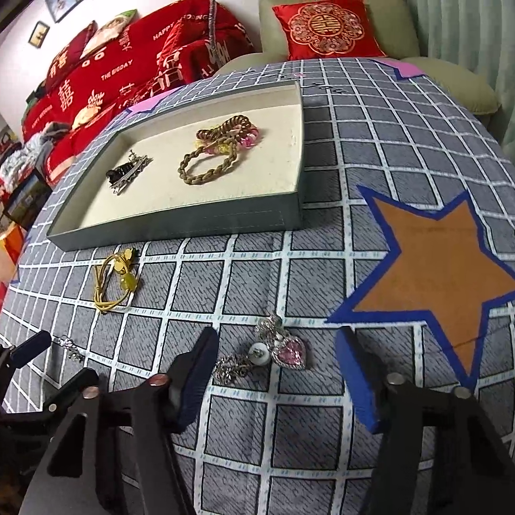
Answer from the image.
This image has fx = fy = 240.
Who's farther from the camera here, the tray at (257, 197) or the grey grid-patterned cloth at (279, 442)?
The tray
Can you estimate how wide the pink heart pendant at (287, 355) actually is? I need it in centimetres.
Roughly 1.8 cm
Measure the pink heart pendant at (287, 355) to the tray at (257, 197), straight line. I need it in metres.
Roughly 0.090 m
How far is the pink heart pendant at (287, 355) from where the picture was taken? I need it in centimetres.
Roughly 12.5 cm
